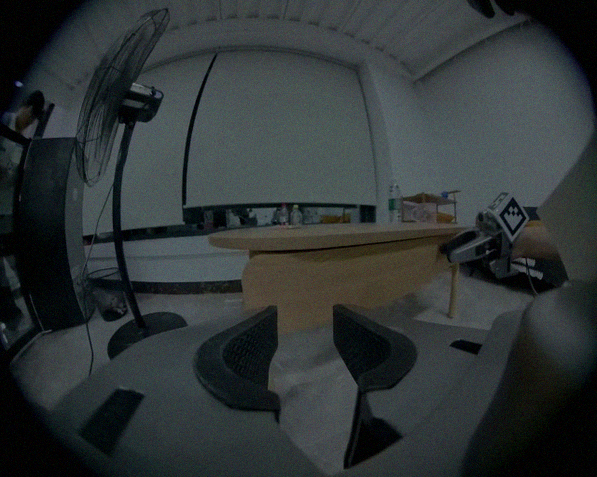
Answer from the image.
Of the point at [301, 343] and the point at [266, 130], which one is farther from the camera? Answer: The point at [266, 130].
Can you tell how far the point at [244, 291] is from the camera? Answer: 6.4 inches.
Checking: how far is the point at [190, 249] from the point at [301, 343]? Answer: 34.7 inches.
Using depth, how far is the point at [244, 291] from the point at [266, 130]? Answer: 50.0 inches.
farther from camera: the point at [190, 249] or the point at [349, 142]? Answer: The point at [349, 142].
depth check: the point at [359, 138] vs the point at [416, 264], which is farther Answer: The point at [359, 138].
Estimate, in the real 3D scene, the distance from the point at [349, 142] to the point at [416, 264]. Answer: 54.4 inches.
